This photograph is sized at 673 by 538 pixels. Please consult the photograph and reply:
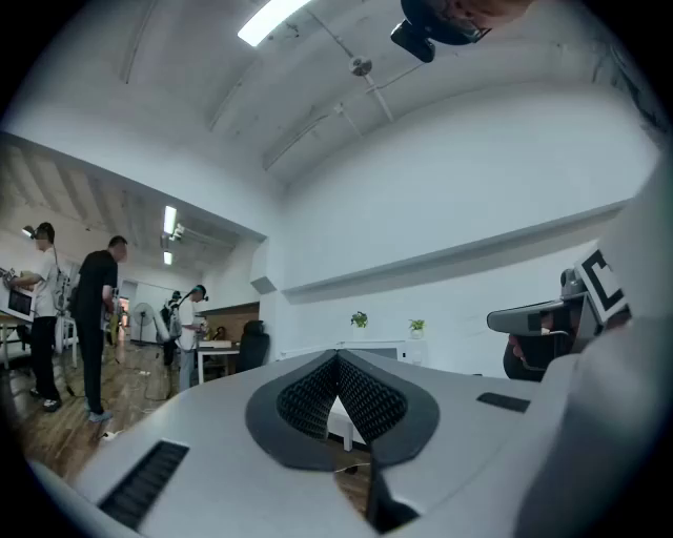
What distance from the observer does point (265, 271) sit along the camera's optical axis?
1.67 m

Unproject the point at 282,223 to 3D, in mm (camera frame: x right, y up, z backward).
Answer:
(-734, 656, -2061)

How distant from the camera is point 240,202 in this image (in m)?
1.62

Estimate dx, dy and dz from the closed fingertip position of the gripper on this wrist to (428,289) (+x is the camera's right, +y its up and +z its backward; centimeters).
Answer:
(62.1, -7.3, -87.7)

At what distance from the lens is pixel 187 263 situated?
394.6cm

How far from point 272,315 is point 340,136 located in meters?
2.29

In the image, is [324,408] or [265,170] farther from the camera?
[265,170]

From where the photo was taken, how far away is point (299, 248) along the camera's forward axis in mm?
1690

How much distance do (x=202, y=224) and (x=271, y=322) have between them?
10.339 ft

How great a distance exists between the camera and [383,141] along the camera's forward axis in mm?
1338

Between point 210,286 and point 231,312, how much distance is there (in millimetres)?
1890

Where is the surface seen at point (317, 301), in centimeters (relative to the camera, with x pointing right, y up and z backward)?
(-18.9, -30.2, -156.2)

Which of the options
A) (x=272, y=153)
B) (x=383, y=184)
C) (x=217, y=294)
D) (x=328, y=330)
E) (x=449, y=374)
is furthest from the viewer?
(x=217, y=294)

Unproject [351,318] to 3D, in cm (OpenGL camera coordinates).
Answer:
(9.5, -28.8, -92.5)

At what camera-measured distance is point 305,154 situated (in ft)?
6.04

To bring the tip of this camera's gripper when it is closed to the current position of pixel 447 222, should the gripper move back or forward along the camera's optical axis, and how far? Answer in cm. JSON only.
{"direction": "forward", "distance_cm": 74.1}

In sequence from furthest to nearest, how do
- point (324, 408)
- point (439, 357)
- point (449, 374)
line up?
point (439, 357)
point (324, 408)
point (449, 374)

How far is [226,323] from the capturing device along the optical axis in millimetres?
3077

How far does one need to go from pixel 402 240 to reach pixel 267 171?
7.177ft

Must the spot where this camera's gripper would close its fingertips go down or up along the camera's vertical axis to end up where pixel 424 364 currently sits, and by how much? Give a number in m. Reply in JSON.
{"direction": "down", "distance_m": 0.343}

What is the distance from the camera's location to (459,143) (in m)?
0.85

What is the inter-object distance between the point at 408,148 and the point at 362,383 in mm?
1697

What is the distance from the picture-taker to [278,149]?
1795 mm

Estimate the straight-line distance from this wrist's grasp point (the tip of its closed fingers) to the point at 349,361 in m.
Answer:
0.02

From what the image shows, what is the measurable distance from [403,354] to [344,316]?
0.72m

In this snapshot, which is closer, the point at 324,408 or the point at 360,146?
the point at 324,408

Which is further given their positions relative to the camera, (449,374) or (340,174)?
(340,174)
